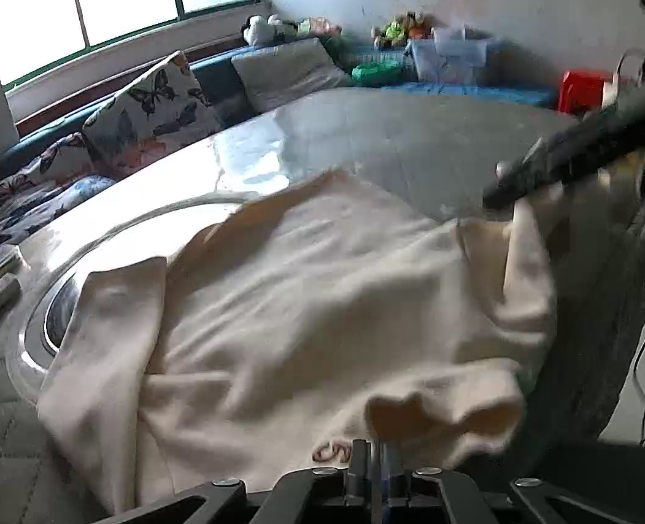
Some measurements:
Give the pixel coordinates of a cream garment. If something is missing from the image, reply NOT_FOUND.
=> (304, 302)
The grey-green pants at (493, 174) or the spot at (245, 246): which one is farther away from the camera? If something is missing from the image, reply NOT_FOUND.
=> NOT_FOUND
